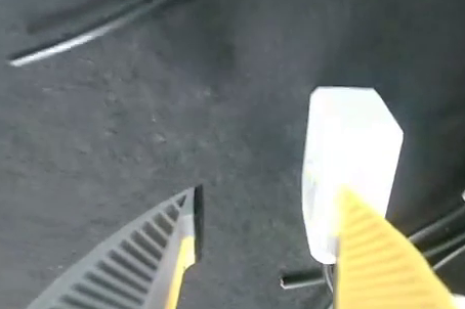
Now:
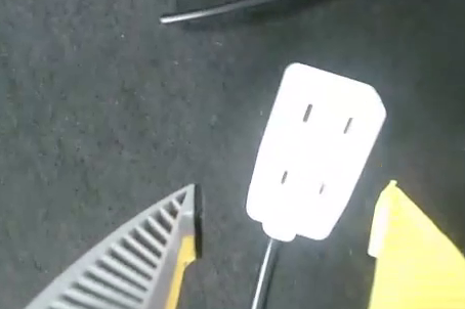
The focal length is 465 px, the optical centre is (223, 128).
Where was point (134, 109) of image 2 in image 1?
[23, 142]
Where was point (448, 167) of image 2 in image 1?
hidden
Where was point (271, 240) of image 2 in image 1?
hidden
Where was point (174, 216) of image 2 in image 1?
on the gripper
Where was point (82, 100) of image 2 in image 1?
out of view
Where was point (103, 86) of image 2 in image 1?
out of view
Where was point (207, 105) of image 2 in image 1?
[99, 125]
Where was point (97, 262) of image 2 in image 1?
on the gripper
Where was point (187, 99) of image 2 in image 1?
[76, 123]
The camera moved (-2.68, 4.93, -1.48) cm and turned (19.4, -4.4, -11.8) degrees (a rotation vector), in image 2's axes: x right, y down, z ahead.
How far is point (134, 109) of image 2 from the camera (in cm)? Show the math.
In image 1: (23, 142)
Lens distortion: small
Corrected for the turn = (23, 142) rotated by (-19.4, 4.4, 11.8) degrees = (39, 263)
Shift in y = 263 − 109 = 154 px
Pixels from centre = 263 − 128 = 135 px
Depth = (focal length × move down − pixels from centre × move ahead) / shift = (465 × 4.93 − 135 × (-1.48)) / 154 = (2292.45 − (-199.8)) / 154 = 2492.25 / 154 = 16.2 cm
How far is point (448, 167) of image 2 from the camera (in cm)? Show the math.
In image 1: hidden, so can't triangulate
Depth by eye ≈ 15.4 cm
